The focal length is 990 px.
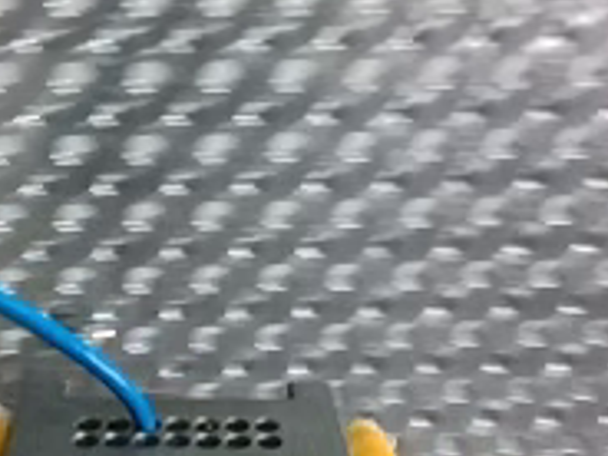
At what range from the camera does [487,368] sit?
318mm

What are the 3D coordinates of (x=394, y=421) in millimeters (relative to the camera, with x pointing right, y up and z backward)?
(29, -62, -320)

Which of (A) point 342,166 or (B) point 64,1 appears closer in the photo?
(B) point 64,1

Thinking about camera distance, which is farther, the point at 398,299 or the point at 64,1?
the point at 398,299

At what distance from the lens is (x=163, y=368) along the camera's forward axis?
301mm

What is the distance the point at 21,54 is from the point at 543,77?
0.460ft

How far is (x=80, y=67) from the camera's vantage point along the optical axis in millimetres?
265

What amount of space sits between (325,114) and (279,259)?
0.044m

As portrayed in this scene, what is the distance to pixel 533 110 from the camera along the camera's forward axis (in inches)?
11.31

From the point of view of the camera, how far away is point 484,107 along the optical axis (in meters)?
0.285

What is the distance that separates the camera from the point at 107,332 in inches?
11.56

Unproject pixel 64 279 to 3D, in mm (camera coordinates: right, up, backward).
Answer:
(-70, -15, -285)

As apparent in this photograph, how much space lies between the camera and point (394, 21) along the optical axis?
0.894 feet

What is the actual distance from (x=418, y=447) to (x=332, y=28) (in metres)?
0.138

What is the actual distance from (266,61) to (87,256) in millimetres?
75

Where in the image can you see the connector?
[173, 451]

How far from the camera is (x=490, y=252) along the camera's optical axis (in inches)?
11.91

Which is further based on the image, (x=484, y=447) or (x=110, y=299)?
(x=484, y=447)

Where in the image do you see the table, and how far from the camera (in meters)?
(533, 127), 0.289 meters
